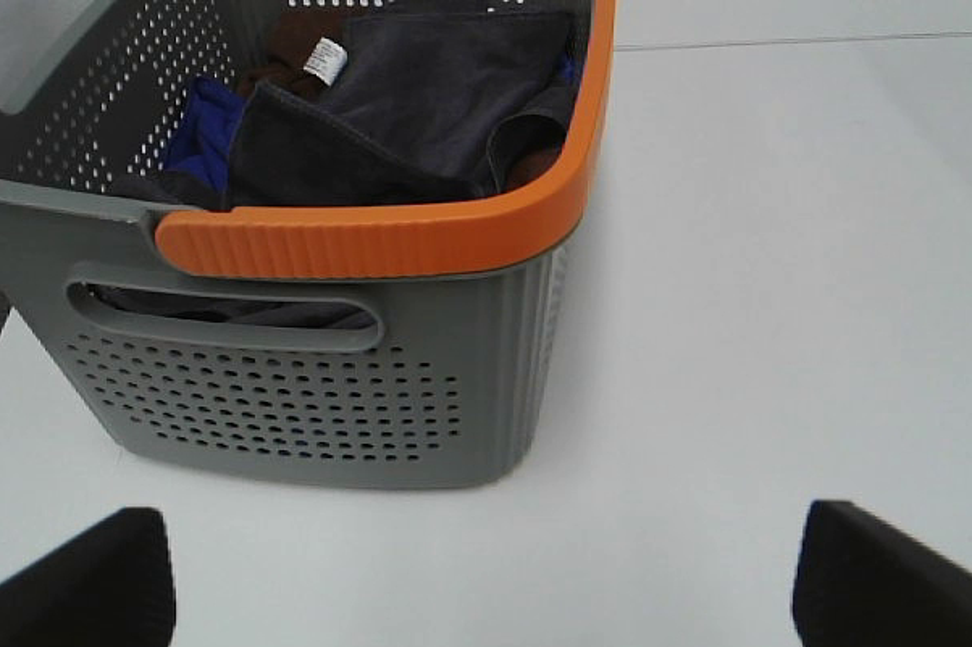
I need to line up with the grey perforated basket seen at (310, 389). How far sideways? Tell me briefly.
Maybe 7.0 cm left.

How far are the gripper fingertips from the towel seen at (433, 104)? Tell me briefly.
Around 44.1 cm, I'd say.

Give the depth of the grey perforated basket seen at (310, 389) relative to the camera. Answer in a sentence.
It's 33.6 cm away.

